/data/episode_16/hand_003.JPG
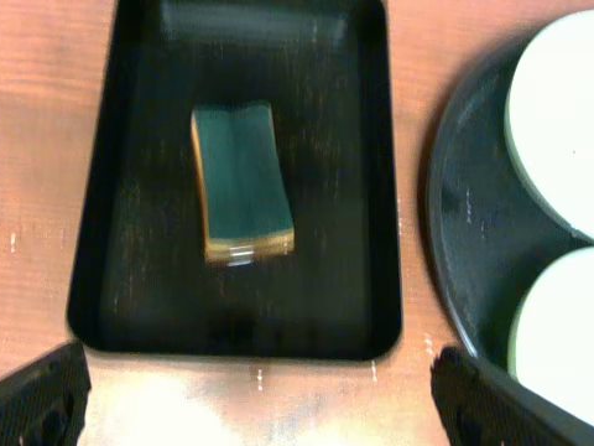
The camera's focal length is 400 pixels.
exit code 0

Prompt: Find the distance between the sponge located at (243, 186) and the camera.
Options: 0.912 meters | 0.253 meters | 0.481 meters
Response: 0.253 meters

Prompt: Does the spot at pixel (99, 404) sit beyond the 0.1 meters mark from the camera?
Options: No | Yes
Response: Yes

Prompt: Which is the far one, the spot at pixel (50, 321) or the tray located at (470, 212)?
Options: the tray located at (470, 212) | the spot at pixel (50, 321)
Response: the tray located at (470, 212)

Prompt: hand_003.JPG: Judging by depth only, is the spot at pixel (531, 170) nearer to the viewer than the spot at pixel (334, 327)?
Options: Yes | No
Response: No

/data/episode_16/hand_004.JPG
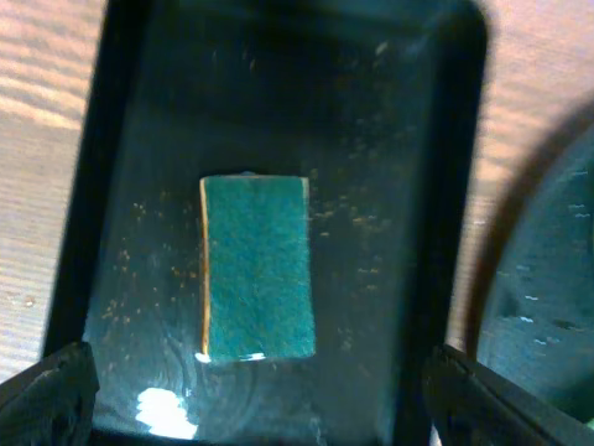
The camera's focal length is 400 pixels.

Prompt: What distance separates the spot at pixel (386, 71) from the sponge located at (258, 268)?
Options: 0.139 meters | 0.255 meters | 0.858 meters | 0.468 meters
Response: 0.139 meters

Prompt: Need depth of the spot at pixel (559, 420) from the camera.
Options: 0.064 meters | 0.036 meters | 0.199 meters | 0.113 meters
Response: 0.064 meters

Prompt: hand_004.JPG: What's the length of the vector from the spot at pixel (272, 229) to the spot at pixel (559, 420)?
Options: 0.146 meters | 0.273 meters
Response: 0.146 meters

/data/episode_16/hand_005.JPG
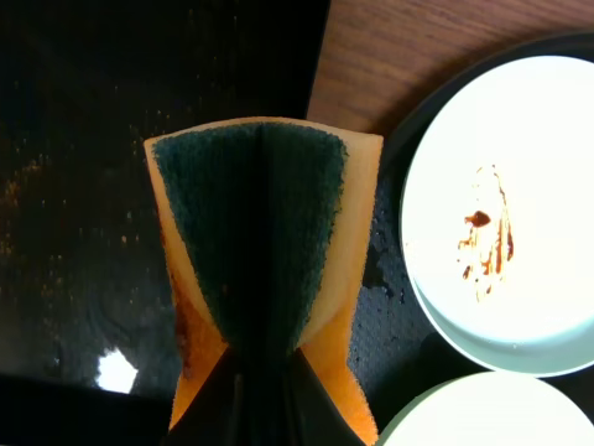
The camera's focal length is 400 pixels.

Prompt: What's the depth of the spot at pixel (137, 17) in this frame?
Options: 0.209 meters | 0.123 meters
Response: 0.209 meters

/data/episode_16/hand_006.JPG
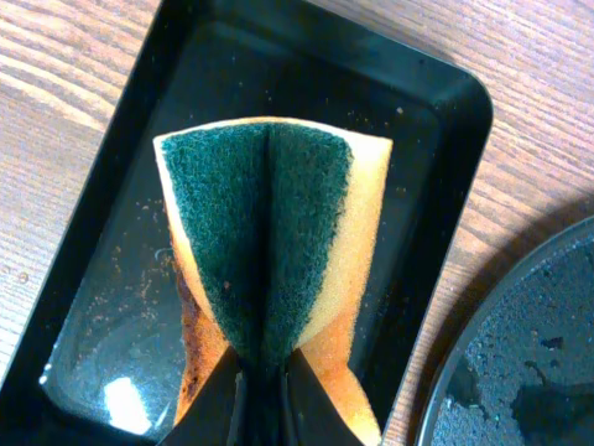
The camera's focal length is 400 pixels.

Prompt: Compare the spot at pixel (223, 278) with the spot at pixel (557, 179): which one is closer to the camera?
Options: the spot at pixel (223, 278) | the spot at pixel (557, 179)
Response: the spot at pixel (223, 278)

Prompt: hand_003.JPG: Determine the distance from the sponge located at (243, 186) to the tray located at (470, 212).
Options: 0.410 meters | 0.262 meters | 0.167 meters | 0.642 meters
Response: 0.167 meters

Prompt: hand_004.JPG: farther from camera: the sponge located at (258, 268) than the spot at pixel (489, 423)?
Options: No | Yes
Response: Yes

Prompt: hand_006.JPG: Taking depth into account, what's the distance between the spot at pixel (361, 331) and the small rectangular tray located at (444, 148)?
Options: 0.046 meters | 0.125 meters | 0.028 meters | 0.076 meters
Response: 0.125 meters

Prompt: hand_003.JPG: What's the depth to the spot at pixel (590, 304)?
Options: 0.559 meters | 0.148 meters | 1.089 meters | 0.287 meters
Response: 0.287 meters

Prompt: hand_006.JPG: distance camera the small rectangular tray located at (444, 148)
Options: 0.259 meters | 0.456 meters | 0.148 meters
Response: 0.259 meters

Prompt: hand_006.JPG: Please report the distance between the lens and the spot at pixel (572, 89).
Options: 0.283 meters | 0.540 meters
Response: 0.283 meters

